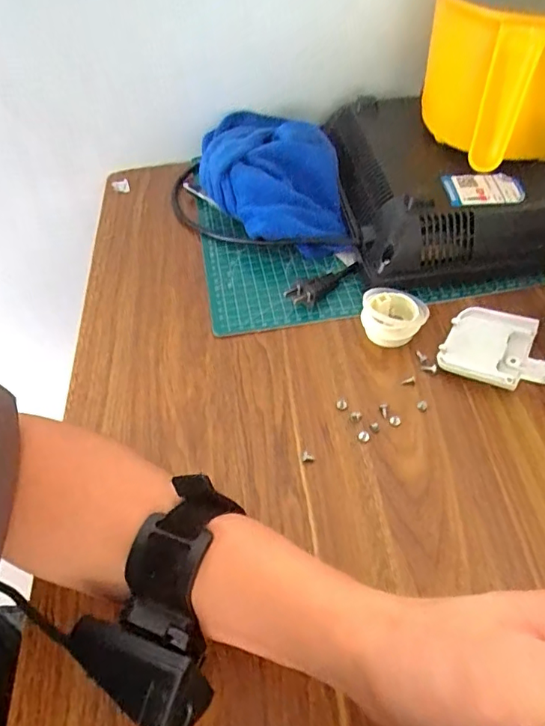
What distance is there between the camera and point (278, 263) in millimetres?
486

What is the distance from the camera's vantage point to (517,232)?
0.451m

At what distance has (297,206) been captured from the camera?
49.0cm

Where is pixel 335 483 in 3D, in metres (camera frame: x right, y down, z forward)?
(0.042, 0.080, 0.348)

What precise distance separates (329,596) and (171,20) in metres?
0.356

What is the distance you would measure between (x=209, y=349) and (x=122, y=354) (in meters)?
0.071

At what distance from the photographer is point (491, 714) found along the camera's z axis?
0.512 feet

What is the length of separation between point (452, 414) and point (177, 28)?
1.094 feet

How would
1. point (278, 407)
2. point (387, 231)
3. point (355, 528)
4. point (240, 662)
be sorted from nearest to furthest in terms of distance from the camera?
point (240, 662) → point (355, 528) → point (278, 407) → point (387, 231)

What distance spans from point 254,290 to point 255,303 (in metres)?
0.016

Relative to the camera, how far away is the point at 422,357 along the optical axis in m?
0.414

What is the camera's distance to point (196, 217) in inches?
21.72

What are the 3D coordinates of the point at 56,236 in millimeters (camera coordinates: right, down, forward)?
(-327, -192, 794)

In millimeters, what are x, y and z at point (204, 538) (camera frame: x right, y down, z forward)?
(-32, 82, 245)

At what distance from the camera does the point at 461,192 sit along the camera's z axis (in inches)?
18.07

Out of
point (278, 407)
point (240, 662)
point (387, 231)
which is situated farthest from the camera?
point (387, 231)

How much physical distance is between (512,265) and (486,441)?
0.178 m

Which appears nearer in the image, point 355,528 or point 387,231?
point 355,528

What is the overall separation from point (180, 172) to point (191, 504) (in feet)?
1.511

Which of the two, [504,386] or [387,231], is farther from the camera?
[387,231]

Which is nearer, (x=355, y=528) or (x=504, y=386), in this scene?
(x=355, y=528)

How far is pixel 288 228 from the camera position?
1.612 feet

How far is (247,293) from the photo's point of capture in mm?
469
